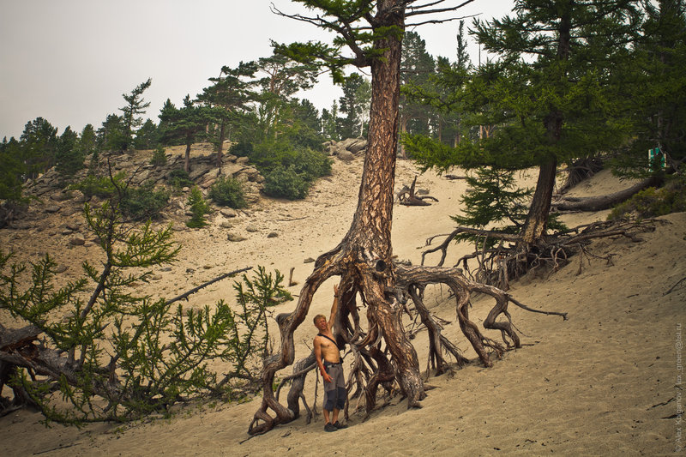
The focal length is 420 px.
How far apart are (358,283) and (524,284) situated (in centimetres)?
827

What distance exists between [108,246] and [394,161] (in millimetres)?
5639

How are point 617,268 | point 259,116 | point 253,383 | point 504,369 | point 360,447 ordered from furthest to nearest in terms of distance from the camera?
point 259,116 > point 617,268 > point 253,383 > point 504,369 > point 360,447

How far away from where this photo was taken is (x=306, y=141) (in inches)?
1843

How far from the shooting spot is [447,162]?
450 inches

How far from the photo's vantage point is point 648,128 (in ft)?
46.2

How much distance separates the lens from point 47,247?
26.5m

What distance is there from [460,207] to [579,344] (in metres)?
23.5

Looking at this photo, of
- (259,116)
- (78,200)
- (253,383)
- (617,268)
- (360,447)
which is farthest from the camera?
(259,116)

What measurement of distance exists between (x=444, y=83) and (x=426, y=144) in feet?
7.95

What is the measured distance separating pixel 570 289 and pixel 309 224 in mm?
22448

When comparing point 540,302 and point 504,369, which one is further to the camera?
point 540,302

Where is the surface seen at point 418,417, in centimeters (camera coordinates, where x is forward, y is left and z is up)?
(548, -98, -246)

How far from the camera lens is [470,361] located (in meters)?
7.60

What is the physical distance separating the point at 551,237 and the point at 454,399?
9.20 metres

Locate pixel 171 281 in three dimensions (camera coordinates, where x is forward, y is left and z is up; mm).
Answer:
(22922, 9279, -2884)

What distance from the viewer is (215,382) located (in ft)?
30.4

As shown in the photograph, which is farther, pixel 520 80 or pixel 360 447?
pixel 520 80

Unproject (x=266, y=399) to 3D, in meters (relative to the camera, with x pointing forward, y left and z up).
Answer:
(6.52, 1.18, -2.63)

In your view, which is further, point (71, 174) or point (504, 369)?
point (71, 174)

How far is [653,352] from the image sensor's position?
6.06m

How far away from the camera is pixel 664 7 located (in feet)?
57.8

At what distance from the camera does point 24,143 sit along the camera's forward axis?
47406mm
